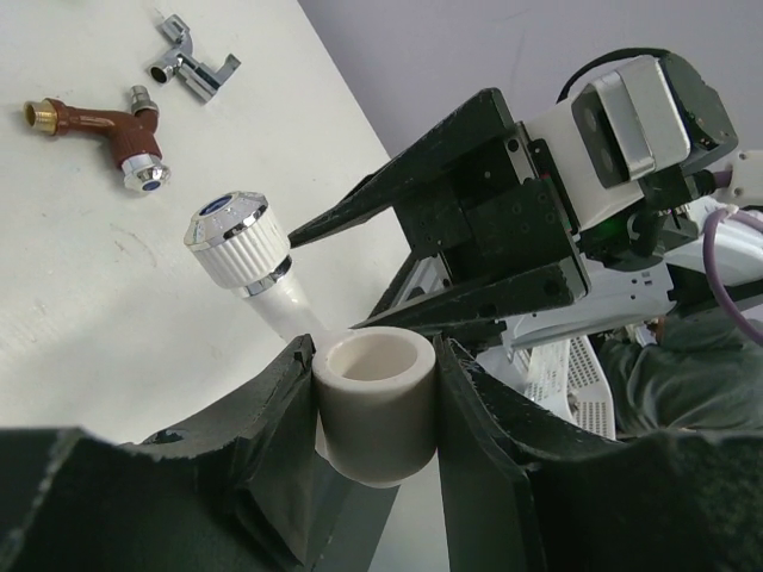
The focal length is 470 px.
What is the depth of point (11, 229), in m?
0.320
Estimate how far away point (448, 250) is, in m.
0.267
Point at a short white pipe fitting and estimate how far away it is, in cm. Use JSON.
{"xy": [372, 422], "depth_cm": 11.4}
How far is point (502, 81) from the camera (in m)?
0.718
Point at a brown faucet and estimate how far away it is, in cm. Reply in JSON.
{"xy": [136, 154], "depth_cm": 38.1}
